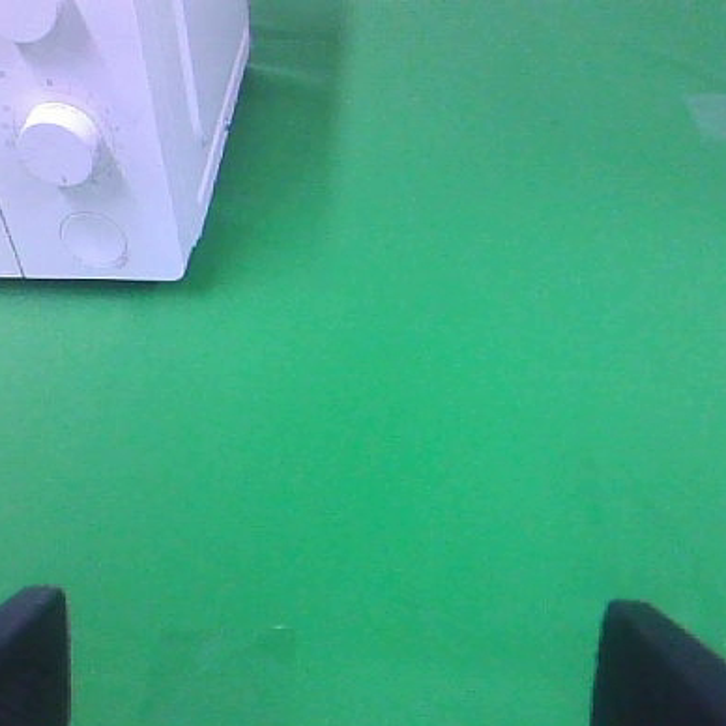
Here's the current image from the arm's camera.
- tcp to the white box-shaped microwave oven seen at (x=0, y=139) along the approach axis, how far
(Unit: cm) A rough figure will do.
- approx. 38 centimetres
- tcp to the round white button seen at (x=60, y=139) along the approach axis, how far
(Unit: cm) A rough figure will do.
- approx. 36 centimetres
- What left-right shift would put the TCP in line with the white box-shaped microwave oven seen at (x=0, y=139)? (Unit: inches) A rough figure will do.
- left by 6 inches
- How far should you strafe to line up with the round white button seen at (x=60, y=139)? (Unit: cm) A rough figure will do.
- left by 12 centimetres
